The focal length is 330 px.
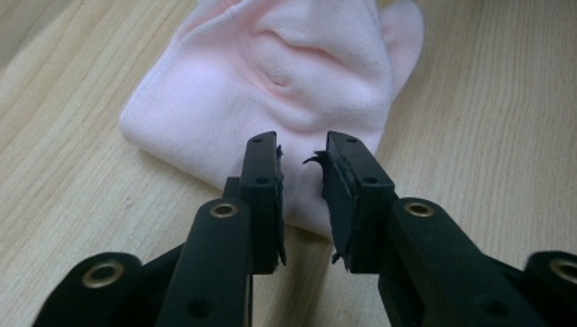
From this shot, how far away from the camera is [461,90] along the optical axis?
0.14 m

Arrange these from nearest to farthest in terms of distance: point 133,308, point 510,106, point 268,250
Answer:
point 133,308, point 268,250, point 510,106

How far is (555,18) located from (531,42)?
0.080 feet

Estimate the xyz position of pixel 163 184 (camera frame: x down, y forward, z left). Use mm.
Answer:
(8, 115, 45)

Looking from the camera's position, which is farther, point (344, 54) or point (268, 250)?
point (344, 54)

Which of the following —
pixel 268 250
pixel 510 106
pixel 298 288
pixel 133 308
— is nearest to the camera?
pixel 133 308

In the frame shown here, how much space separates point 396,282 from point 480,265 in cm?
2.0

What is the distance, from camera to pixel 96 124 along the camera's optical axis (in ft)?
0.41

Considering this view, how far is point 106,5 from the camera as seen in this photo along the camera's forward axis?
15.6 centimetres

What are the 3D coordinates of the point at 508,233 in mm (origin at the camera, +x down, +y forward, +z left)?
(24, 113, -76)

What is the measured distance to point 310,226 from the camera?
0.10 m

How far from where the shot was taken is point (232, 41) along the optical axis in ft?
0.37

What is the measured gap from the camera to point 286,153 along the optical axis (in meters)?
0.10

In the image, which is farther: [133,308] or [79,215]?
[79,215]

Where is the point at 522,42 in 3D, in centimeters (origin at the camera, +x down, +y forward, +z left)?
(-5.7, 15.6, -11.1)

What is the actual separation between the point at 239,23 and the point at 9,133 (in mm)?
99

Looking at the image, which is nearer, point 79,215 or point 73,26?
point 79,215

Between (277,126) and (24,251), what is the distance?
92 millimetres

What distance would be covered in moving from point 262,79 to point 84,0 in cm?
11.7

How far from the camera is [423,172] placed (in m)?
0.12

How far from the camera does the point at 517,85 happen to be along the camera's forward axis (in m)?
0.14

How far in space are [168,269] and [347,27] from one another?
0.09 meters

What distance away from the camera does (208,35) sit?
11.2cm
